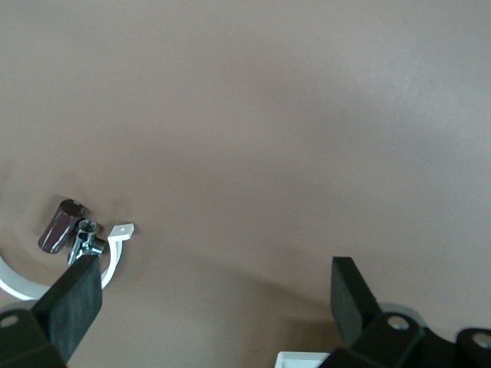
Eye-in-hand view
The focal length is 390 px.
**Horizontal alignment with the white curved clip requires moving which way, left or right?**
left

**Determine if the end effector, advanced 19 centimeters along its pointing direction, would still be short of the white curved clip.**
yes

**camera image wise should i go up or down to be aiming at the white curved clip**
down

